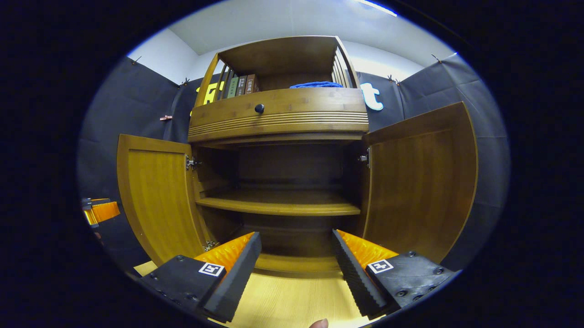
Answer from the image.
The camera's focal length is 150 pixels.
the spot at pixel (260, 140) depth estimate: 379 millimetres
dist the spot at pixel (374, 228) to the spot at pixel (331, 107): 357 millimetres
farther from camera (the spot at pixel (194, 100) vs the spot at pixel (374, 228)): The spot at pixel (194, 100)
